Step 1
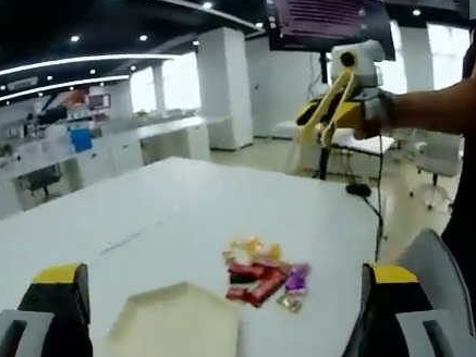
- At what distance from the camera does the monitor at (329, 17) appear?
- about 74 cm
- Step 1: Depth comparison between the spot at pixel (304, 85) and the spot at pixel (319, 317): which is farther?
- the spot at pixel (304, 85)
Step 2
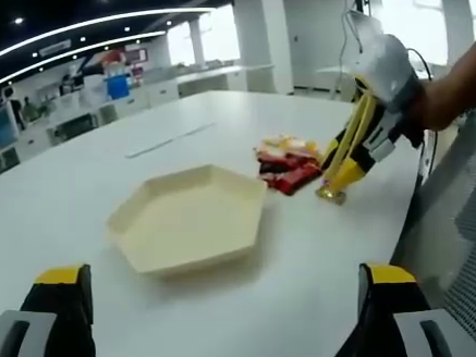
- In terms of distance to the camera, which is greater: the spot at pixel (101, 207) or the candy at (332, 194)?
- the spot at pixel (101, 207)
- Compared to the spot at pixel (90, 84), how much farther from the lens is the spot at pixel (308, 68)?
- about 257 cm
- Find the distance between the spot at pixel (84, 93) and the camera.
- about 194 cm
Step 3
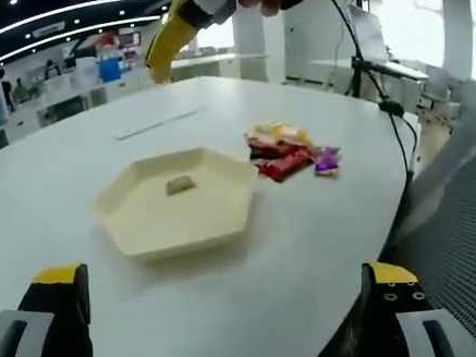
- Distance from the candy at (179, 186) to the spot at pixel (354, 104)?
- about 65 cm
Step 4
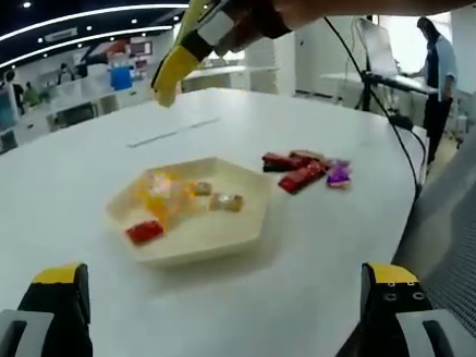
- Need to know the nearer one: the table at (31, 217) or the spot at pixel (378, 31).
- the table at (31, 217)
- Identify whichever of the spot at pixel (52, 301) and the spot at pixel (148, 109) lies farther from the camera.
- the spot at pixel (148, 109)
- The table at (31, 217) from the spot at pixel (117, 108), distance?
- about 225 cm
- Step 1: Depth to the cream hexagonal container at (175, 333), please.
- about 31 cm
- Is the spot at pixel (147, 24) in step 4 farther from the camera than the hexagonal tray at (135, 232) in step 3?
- yes
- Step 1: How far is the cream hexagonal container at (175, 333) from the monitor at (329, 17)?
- about 114 cm
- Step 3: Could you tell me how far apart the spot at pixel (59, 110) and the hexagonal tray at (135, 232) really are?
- about 329 cm
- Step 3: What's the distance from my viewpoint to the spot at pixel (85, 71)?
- about 188 cm
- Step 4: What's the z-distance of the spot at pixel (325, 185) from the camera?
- about 35 cm
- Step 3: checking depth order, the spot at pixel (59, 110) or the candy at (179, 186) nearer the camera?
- the candy at (179, 186)
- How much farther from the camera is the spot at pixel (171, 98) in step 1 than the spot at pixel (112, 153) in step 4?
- 500 cm
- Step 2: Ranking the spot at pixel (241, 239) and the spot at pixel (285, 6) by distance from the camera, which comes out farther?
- the spot at pixel (285, 6)
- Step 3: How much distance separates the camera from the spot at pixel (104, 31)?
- about 463 cm
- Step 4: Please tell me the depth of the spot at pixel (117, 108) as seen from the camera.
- about 216 cm
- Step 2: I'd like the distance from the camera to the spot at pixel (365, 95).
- about 25 cm
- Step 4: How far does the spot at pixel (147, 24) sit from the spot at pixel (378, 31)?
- about 676 cm
